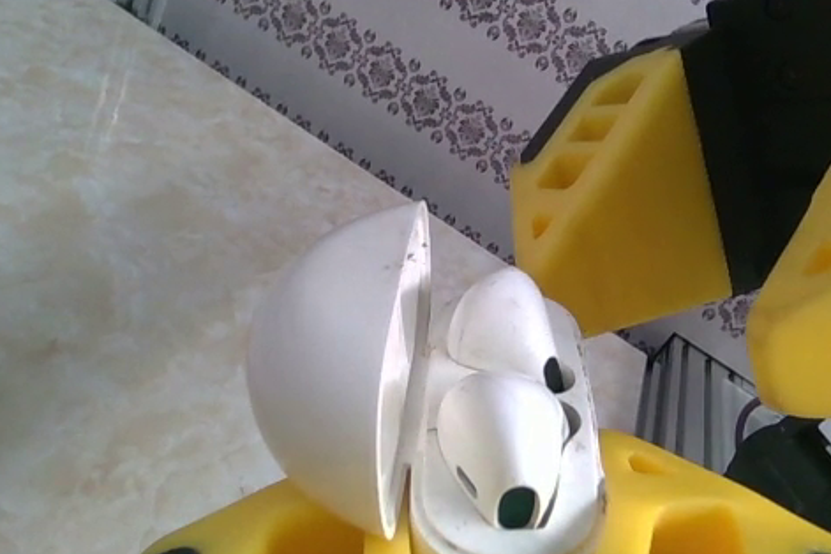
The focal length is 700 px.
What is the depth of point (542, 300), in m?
0.09
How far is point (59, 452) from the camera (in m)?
0.34
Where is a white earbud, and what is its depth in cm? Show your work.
Pixel: (500, 424)
Edge pixels: (484, 517), (511, 377)
Span in the image = sqrt((511 - 484)^2 + (517 - 377)^2) = 143 px
True span ≈ 1.3 cm
Depth = focal length * true span / span in the image = 700 * 1.3 / 143 = 6.4 cm
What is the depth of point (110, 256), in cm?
46.1
